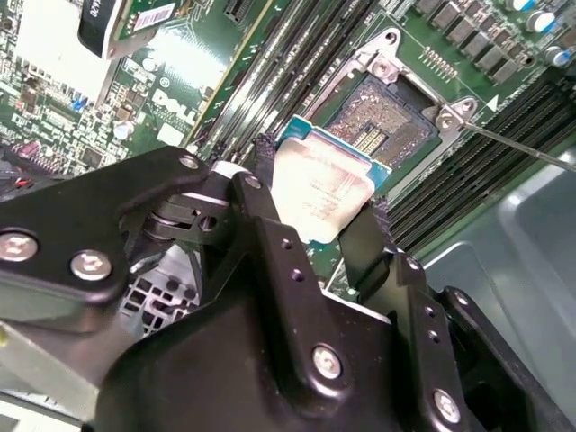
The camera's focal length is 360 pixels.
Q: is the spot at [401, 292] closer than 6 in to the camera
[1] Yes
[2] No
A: 1
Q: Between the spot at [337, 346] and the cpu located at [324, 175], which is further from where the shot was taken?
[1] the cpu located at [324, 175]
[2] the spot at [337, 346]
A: 1
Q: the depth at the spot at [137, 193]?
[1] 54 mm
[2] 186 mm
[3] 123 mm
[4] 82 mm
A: 4
